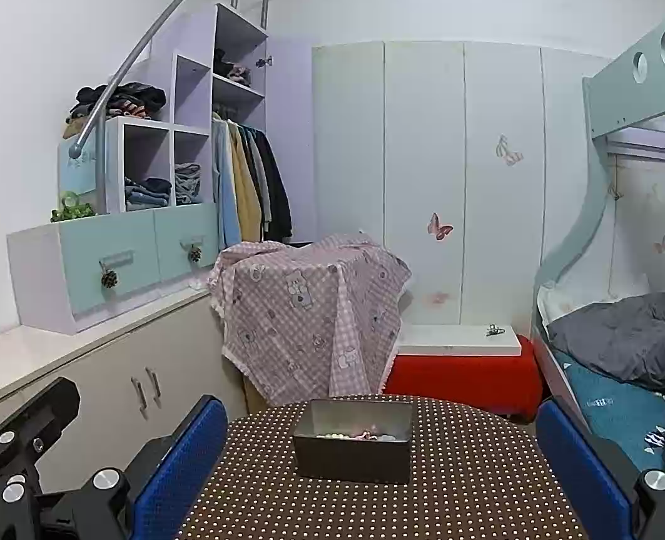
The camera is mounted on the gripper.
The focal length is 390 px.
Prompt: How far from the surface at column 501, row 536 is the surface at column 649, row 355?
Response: About 42 in.

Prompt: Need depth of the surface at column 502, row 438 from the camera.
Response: About 19 in.

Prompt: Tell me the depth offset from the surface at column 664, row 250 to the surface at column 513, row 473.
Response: About -42 in.

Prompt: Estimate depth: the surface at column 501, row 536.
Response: About 12 in.

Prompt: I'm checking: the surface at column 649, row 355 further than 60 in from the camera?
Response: No.

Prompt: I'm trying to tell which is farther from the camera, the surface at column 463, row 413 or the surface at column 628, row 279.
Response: The surface at column 628, row 279.

